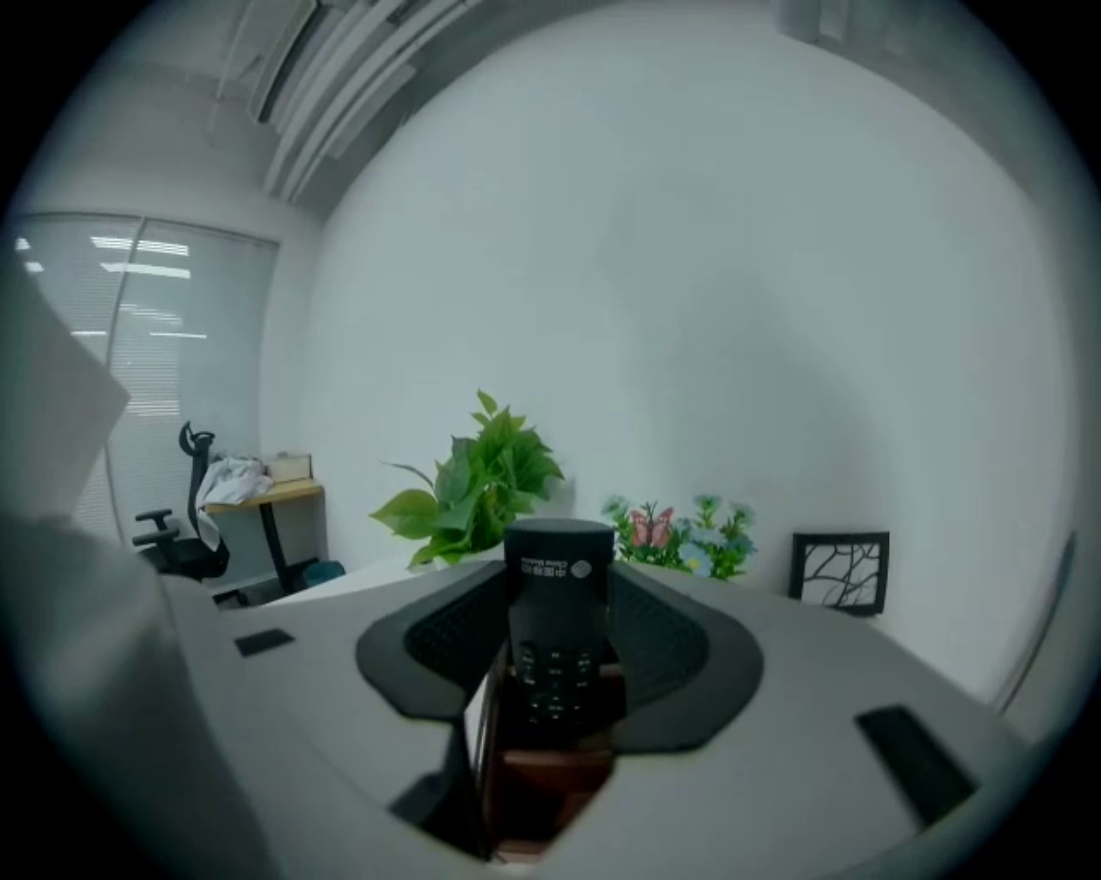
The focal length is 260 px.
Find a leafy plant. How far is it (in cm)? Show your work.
Pixel: (482, 482)
Opposite edges: (407, 539), (530, 429)
Apparent span = √((530 - 407)² + (539 - 429)²) = 165 px
Physical span ≈ 21.4 cm
Distance from the camera = focal length · physical span / apparent span = 260 · 21.4 / 165 = 33.7 cm
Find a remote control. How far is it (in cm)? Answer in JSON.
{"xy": [559, 640], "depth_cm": 10.0}
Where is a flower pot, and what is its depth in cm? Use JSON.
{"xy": [688, 537], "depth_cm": 21.6}
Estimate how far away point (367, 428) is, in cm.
74.4
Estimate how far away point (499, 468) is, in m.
0.332
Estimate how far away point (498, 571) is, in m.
0.099
